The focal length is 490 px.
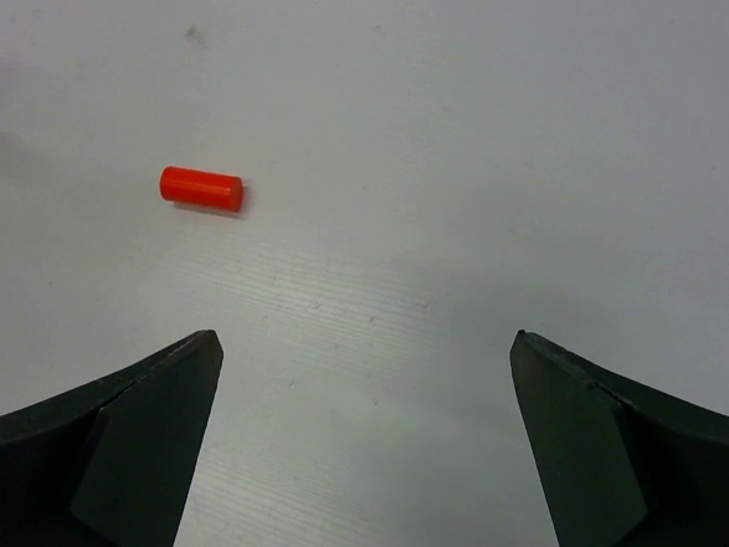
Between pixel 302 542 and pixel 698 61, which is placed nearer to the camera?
pixel 302 542

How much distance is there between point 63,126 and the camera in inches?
14.20

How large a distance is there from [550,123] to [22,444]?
34.5 cm

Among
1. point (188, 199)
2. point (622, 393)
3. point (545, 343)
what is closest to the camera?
point (622, 393)

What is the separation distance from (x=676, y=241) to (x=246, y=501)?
1.036 ft

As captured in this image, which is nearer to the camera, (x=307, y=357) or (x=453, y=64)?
(x=307, y=357)

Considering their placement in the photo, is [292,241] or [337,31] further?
[337,31]

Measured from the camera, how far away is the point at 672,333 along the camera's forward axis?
0.300 m

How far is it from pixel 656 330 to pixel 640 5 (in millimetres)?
235

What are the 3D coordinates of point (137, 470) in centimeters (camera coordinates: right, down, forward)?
(-4.6, 4.0, 9.8)

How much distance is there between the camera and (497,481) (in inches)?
11.38

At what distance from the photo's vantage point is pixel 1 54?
1.240ft

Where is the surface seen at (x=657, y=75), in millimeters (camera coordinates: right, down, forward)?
(204, -138, 338)

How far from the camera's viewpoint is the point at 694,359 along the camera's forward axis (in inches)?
11.66

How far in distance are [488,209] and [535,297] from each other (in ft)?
0.214

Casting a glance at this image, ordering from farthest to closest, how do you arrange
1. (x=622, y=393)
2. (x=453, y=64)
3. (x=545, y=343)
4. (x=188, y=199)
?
(x=453, y=64)
(x=188, y=199)
(x=545, y=343)
(x=622, y=393)

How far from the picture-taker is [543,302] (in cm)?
31.0

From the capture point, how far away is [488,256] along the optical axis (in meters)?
0.319

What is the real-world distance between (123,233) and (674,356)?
14.53 inches

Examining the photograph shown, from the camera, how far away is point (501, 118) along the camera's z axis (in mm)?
339

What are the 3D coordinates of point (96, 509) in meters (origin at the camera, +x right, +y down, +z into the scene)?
(-0.046, 0.041, 0.083)

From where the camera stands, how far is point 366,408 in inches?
11.93

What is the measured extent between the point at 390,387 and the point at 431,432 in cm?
3.6
